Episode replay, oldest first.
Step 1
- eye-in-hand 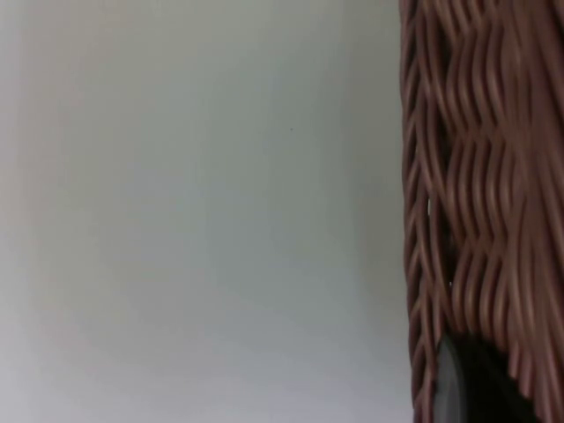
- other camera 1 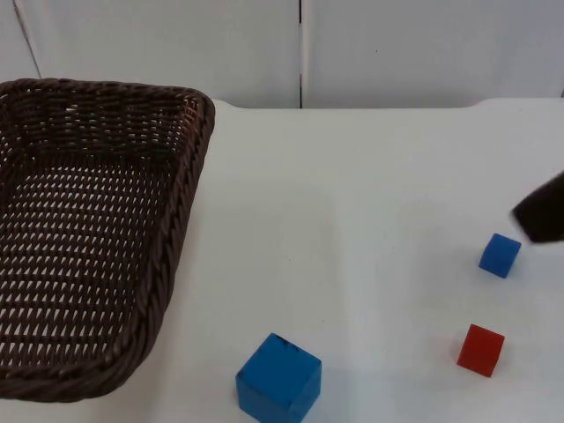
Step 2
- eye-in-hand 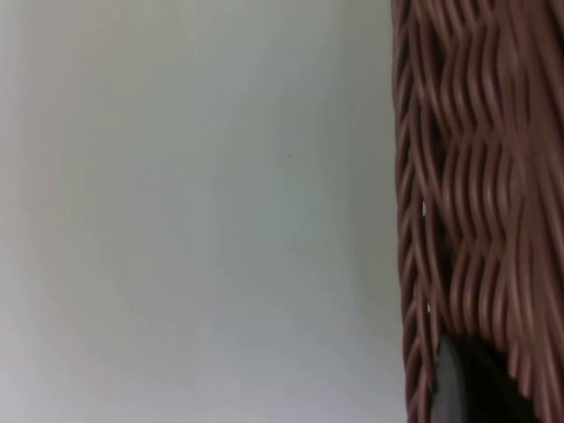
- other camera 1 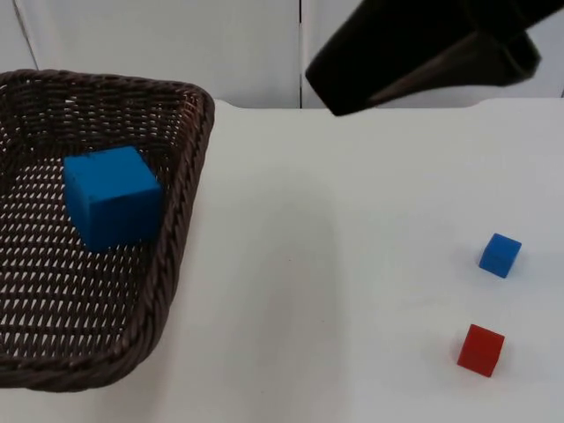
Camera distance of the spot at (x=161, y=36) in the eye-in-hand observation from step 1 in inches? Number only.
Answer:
10.5
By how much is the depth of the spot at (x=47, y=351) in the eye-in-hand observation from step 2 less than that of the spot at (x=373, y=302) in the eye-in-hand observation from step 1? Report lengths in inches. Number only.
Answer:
2.6
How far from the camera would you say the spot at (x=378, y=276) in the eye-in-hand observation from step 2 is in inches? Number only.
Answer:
12.5
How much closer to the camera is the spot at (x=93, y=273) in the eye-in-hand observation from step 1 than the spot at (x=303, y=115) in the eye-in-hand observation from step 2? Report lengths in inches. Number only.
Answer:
2.1
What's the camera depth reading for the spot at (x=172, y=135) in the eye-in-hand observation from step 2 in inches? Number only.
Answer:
10.8
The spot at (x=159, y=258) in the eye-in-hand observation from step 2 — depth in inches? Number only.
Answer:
10.5
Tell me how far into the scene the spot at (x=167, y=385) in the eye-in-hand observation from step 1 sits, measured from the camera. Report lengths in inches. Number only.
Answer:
10.4
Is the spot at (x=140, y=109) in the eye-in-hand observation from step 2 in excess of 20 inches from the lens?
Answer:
nope
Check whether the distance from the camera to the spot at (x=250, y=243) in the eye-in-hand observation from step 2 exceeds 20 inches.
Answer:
nope
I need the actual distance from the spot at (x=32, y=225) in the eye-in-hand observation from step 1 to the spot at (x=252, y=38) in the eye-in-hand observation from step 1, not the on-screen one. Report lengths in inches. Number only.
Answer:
5.6
